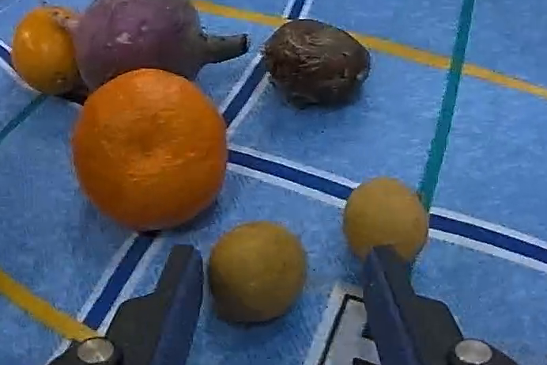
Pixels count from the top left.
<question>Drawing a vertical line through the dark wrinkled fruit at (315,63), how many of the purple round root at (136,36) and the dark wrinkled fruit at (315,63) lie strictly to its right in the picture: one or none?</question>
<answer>none</answer>
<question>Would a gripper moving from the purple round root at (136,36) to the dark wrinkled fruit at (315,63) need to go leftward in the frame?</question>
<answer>no</answer>
